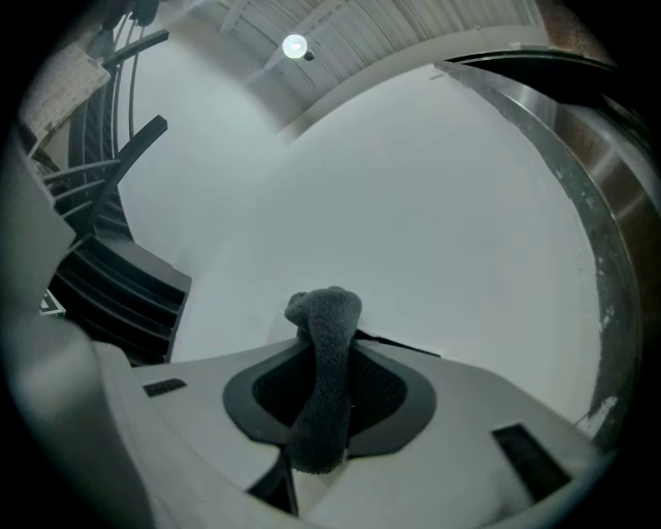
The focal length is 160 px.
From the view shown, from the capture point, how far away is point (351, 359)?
0.282 ft

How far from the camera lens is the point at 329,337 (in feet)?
0.288

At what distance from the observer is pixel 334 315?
93 mm

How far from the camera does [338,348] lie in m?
0.086

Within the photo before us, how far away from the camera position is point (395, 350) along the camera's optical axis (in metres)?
0.077

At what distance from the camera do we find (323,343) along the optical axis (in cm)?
8.7

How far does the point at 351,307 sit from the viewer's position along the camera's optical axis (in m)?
0.098

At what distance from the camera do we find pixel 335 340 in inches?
3.43

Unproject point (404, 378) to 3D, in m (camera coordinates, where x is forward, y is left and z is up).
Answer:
(0.053, -0.031, -0.051)

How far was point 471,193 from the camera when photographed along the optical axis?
0.101 m
